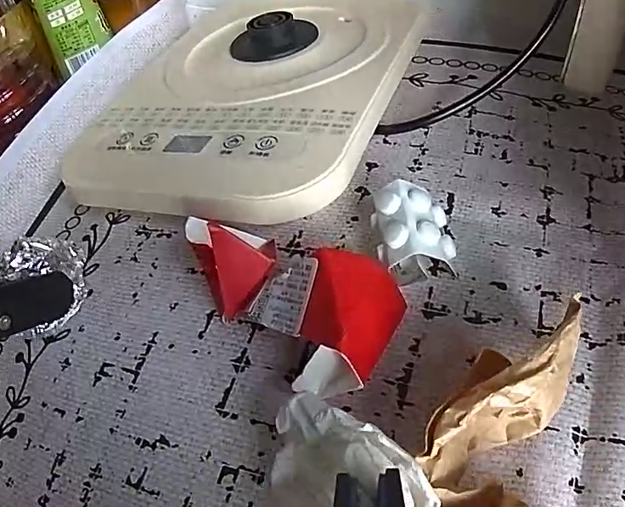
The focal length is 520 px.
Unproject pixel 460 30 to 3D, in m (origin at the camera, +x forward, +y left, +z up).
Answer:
(0.344, -0.101, 0.166)

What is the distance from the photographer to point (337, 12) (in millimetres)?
342

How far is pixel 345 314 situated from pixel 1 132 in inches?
11.21

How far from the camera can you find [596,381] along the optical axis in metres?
0.171

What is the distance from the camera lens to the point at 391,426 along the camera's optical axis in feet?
0.576

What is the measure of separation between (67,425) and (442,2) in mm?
349

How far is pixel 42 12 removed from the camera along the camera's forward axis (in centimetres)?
31.3

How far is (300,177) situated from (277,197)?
14mm

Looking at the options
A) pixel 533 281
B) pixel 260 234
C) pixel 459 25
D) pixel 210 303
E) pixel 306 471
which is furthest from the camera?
pixel 459 25

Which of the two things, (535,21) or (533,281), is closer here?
(533,281)

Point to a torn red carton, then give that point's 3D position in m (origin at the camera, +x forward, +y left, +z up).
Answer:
(311, 297), at (0.187, 0.000, -0.016)

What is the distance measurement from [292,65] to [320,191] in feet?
0.366

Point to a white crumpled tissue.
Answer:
(328,458)

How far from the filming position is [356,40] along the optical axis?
12.05 inches

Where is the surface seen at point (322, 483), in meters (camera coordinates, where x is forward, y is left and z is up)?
(0.132, -0.002, -0.062)

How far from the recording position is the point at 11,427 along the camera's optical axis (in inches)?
8.01

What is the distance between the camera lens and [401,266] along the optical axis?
8.35 inches

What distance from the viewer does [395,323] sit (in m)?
0.194

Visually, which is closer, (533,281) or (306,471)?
(306,471)
